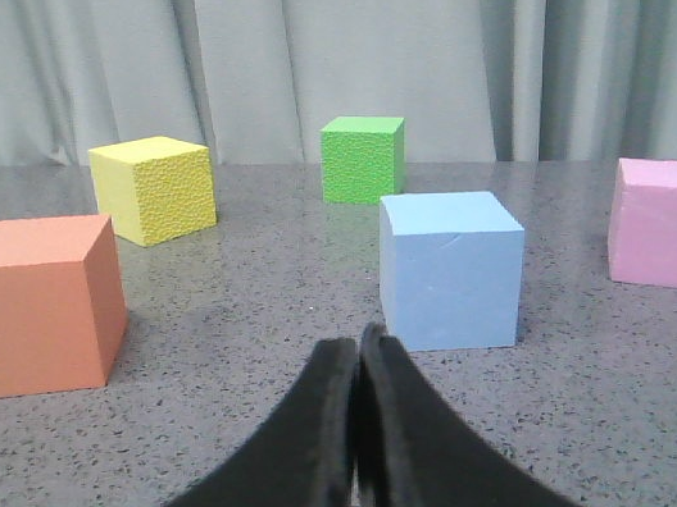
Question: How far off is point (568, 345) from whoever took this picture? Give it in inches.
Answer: ~12.1 inches

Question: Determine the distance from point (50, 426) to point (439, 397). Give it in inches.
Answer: ~8.6 inches

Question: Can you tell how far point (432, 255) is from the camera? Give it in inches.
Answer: ~11.3 inches

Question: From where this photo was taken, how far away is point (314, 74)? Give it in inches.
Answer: ~24.6 inches

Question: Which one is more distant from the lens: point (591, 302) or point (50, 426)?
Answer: point (591, 302)

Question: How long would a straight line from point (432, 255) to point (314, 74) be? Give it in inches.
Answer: ~15.3 inches

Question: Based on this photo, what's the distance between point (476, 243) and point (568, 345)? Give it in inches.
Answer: ~2.9 inches

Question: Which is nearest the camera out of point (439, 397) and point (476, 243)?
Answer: point (439, 397)

